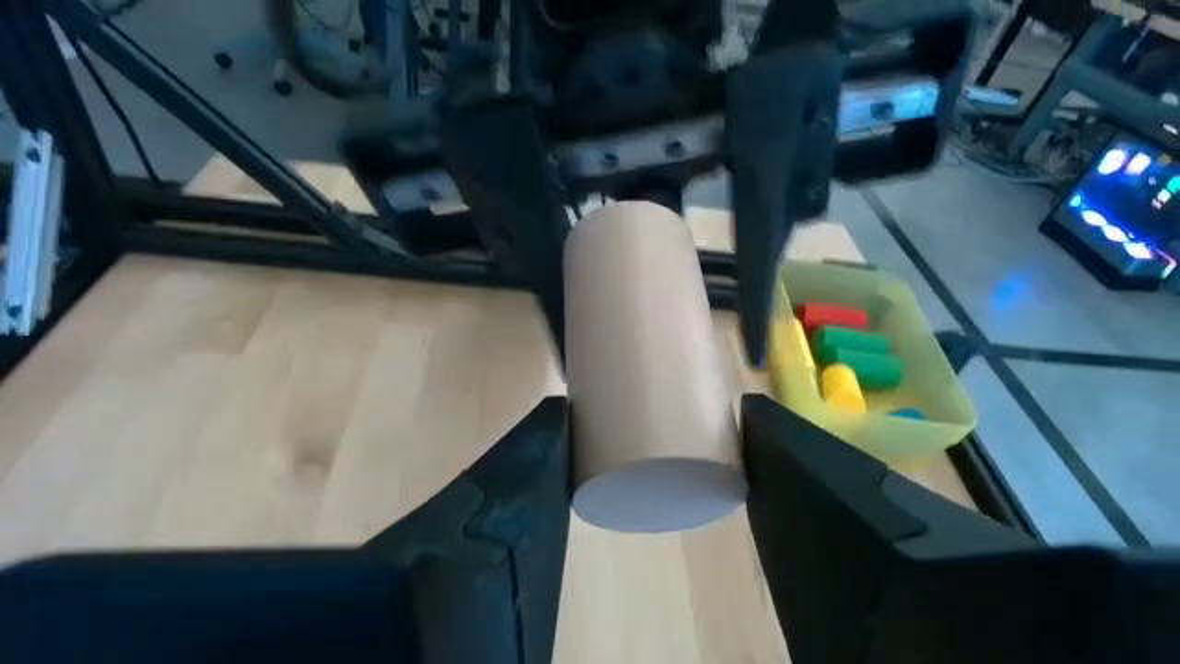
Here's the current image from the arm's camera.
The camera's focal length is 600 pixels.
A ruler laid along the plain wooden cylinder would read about 6.5 cm.
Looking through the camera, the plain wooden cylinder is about 8.8 cm away.
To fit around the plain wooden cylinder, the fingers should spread 2.7 cm.
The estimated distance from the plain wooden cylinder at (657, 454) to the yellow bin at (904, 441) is 41.9 cm.
